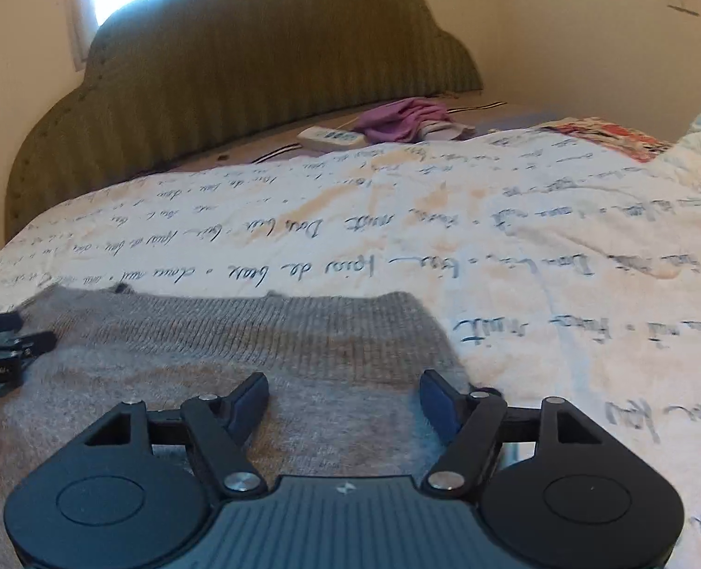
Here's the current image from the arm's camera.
Of pixel <591, 168> and pixel <440, 116>, nearest the camera position is pixel <591, 168>.
Of pixel <317, 81> and pixel <308, 247>, nearest the camera position is pixel <308, 247>.
Of pixel <479, 84> and pixel <475, 249>, nearest the camera position is pixel <475, 249>.
Between pixel <475, 249> and pixel <317, 81>, the distance is 1062 millimetres.
Pixel <492, 117> has a depth from the camera of 934 millimetres.
The actual distance between pixel <440, 116> and pixel <591, 168> is close to 469 millimetres.
